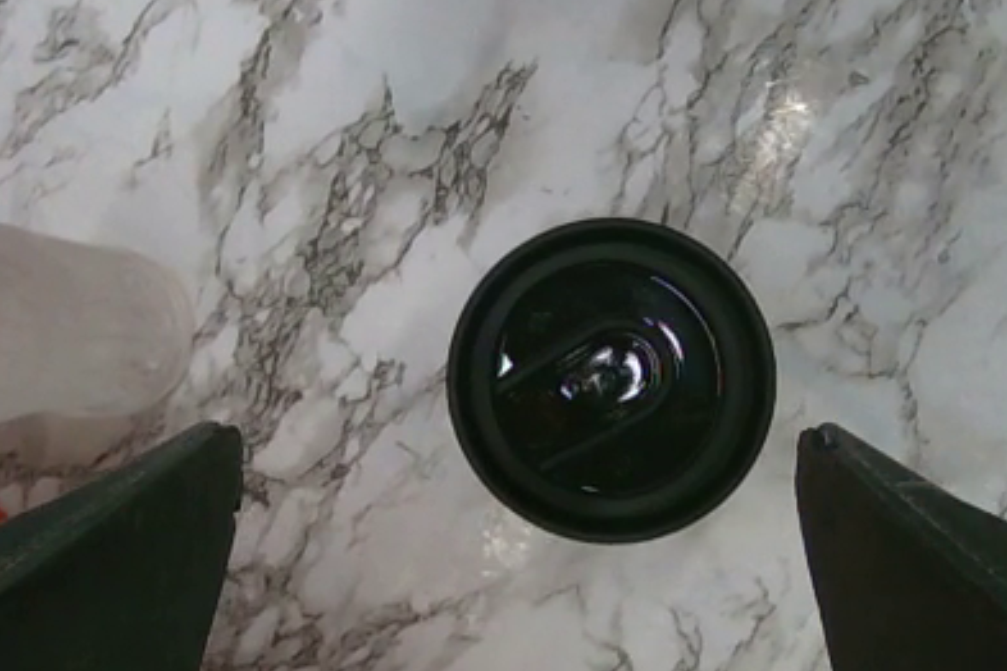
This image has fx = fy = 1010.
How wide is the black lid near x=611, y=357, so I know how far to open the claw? 8.7 cm.
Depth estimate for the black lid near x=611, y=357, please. 26.3 cm.
